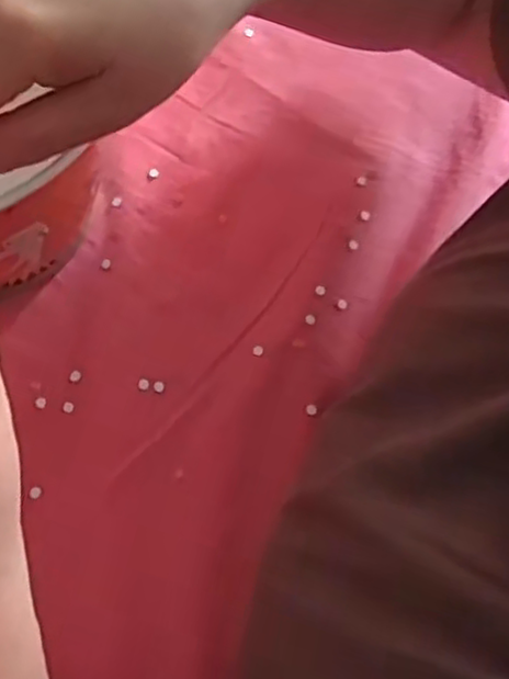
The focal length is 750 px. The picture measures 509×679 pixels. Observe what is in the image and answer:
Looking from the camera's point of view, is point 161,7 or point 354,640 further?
point 354,640

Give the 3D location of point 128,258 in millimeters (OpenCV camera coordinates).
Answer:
(-67, -44, 392)

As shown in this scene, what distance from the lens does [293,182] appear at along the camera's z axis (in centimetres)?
41.8

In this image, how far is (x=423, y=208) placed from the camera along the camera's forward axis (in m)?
0.425

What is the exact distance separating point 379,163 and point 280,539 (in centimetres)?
22.5

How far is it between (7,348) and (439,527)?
0.707ft

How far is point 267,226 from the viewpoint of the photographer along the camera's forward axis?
1.348 ft

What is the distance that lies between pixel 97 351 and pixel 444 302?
167 millimetres

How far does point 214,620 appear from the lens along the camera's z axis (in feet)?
1.173

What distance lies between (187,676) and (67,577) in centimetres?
6.8

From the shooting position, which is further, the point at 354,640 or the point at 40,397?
the point at 40,397

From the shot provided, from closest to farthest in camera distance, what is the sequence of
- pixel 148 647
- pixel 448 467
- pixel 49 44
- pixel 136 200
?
pixel 49 44
pixel 448 467
pixel 148 647
pixel 136 200

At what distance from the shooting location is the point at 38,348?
37.0cm

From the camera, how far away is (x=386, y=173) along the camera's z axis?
1.411ft

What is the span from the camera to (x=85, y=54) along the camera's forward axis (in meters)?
0.211

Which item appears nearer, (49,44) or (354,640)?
(49,44)

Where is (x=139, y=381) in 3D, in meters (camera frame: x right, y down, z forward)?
(-0.058, 0.020, 0.378)

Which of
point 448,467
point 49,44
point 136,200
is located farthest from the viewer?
point 136,200

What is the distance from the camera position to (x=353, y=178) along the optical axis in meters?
0.423

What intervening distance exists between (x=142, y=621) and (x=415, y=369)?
166 mm

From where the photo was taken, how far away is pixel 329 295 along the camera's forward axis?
40.5cm

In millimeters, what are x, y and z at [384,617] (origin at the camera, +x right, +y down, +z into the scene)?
(39, 85, 254)

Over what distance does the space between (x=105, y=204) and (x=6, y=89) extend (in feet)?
0.602
